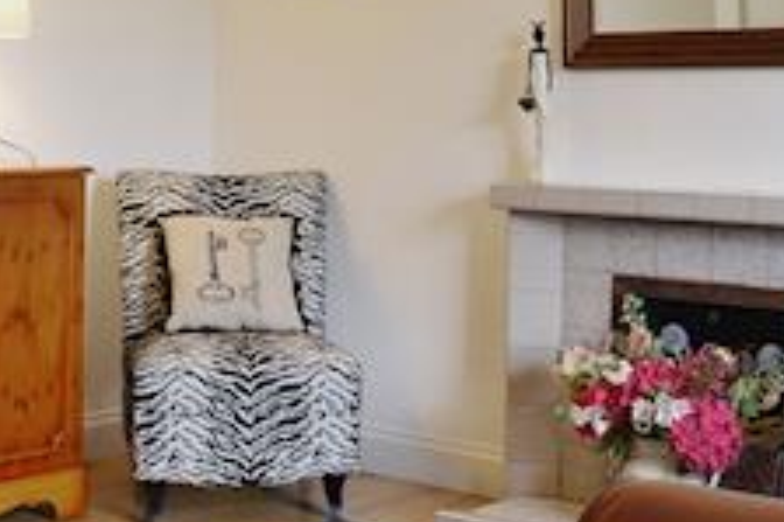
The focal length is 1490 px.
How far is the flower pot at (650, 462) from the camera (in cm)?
356.2
